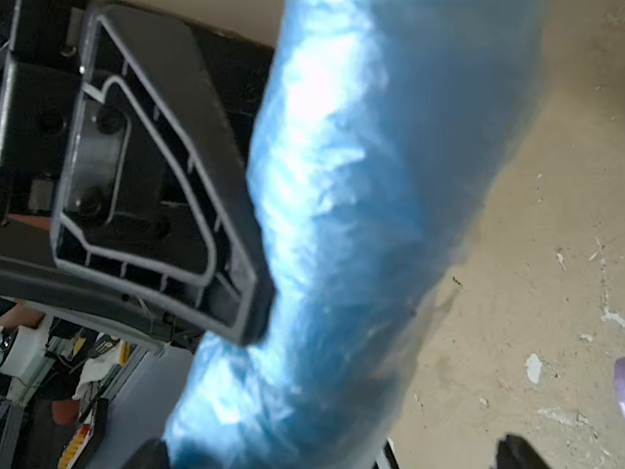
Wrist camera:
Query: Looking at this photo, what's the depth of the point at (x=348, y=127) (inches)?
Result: 2.7 in
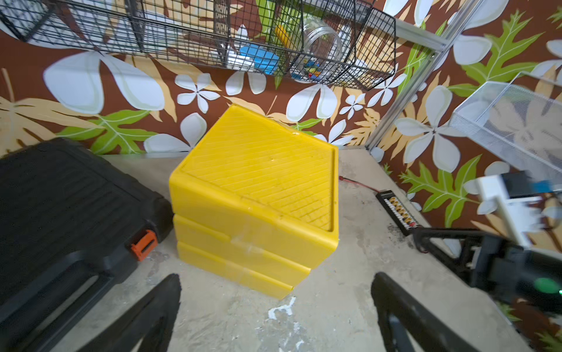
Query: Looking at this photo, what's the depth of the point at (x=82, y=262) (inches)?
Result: 10.7 in
